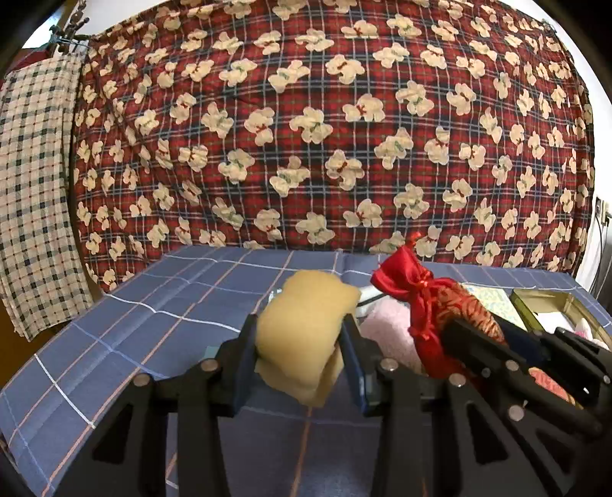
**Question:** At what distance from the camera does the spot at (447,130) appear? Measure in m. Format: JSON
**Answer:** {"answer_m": 0.326}

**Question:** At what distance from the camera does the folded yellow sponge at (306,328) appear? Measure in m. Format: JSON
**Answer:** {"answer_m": 0.102}

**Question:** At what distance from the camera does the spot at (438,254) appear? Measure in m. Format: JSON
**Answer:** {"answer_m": 0.448}

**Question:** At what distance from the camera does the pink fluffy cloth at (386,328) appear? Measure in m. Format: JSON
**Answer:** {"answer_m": 0.192}

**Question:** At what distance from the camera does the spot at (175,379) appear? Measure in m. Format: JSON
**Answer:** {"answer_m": 0.070}

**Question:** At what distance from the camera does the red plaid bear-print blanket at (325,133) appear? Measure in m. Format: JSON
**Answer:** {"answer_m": 0.365}

